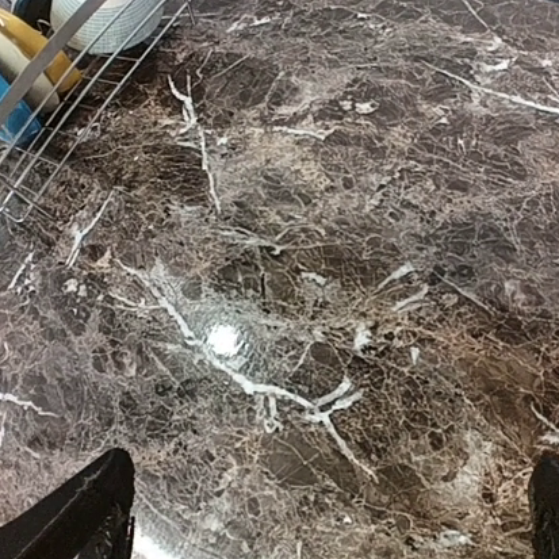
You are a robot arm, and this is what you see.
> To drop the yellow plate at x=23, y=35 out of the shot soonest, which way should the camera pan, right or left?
right
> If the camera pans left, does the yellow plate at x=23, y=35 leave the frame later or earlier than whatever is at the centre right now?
later
